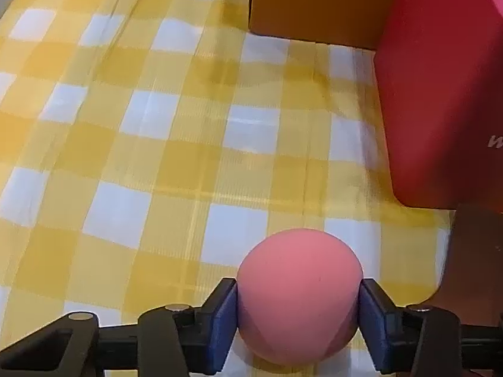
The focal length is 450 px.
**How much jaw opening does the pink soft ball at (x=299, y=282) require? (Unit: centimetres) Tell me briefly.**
The pink soft ball at (x=299, y=282) measures 3.7 cm across.

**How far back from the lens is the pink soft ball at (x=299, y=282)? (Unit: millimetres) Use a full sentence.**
Seen from the camera, the pink soft ball at (x=299, y=282) lies at a depth of 133 mm.

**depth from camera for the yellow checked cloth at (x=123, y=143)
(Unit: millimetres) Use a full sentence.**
Measured from the camera, the yellow checked cloth at (x=123, y=143) is 211 mm away.

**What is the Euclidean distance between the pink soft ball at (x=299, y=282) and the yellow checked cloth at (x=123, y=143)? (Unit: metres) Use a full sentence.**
The straight-line distance between the pink soft ball at (x=299, y=282) and the yellow checked cloth at (x=123, y=143) is 0.129 m.

